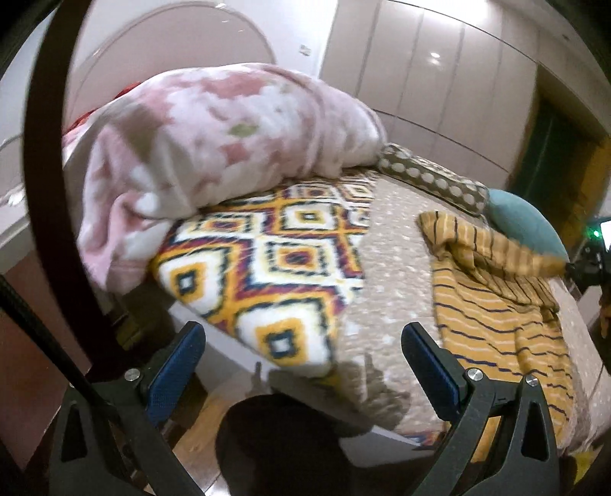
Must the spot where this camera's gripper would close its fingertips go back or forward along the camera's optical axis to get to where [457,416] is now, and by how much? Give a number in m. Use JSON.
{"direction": "back", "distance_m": 0.079}

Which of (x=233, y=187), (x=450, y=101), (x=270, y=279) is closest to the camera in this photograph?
(x=270, y=279)

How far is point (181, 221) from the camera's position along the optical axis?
0.294 m

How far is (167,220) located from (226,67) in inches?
12.54

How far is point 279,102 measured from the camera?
357 millimetres

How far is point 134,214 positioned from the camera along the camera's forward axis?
24.3cm

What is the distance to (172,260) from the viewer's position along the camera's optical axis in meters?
0.244

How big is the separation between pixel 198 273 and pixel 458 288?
1.166ft

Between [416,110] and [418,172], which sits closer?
[418,172]

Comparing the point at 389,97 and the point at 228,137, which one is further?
the point at 389,97

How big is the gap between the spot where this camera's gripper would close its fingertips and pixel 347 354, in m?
0.091

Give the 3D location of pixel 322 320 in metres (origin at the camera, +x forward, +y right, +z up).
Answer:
(0.219, 0.018, -0.062)

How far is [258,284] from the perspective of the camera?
235 millimetres

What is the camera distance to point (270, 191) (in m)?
0.453

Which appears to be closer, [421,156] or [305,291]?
[305,291]

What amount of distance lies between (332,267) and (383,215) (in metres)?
0.220

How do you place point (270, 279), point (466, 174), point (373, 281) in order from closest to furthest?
point (270, 279) < point (373, 281) < point (466, 174)

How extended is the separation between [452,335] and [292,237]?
25.1cm

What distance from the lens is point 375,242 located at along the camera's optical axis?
36.2 centimetres

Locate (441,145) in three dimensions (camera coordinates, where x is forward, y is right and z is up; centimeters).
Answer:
(177.3, 131.2, 105.0)

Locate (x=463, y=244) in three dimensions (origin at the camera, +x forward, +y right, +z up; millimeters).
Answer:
(339, 277, 19)

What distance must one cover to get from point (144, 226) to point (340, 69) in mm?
2431

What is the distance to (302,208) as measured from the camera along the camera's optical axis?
414 mm

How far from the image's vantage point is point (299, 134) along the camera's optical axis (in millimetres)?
405

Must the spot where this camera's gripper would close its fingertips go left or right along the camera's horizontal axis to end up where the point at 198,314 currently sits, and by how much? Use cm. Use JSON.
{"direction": "left", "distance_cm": 11.1}

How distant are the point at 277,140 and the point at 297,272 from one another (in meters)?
0.241

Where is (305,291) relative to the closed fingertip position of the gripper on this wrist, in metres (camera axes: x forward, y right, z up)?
(0.116, 0.003, -0.003)
